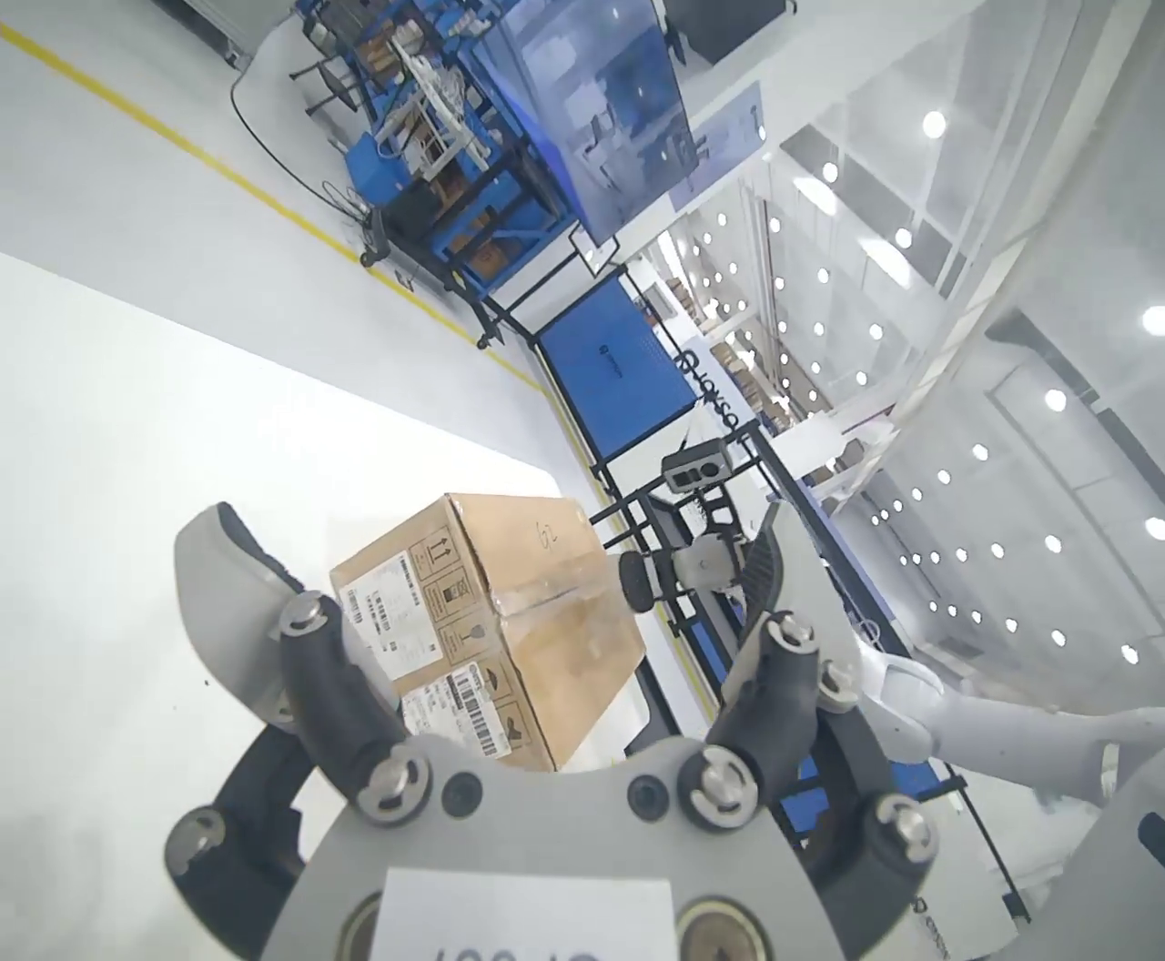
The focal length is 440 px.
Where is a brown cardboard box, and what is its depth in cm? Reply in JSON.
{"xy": [491, 609], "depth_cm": 34.5}
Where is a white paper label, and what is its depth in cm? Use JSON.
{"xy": [382, 601], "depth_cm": 37.7}
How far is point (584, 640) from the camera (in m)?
0.45
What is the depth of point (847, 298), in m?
4.81
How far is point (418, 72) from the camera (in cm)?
243.3
